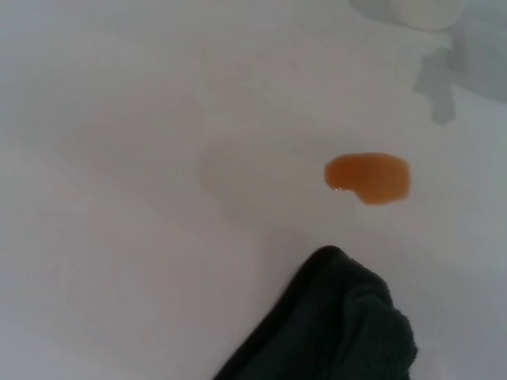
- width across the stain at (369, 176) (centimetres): 4.8
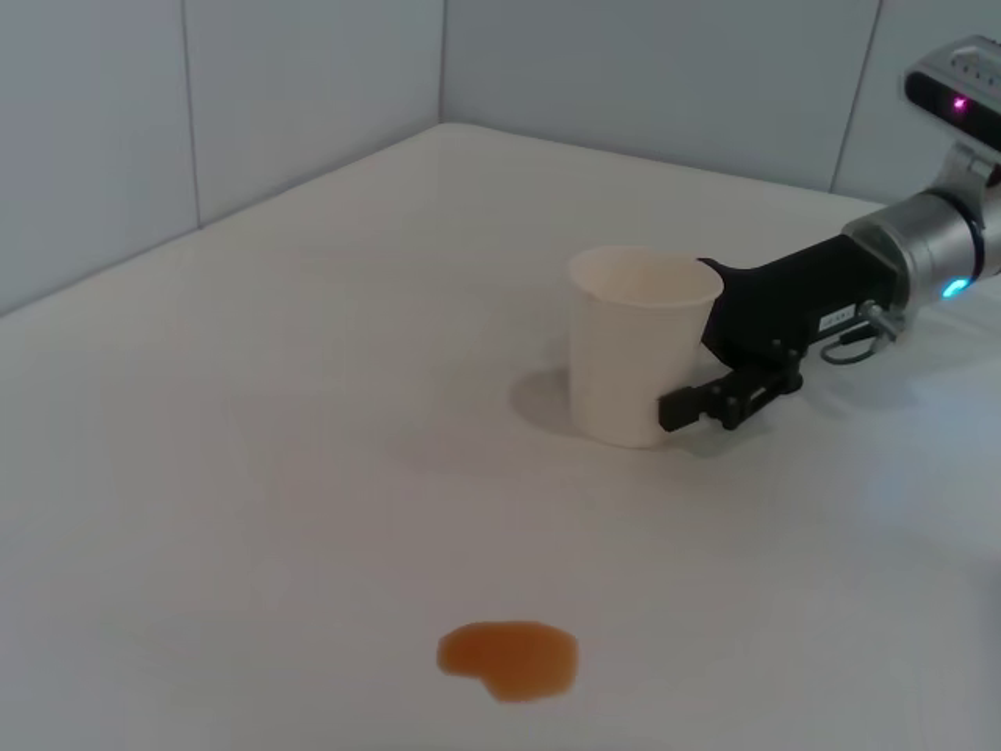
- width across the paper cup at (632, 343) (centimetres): 6.1
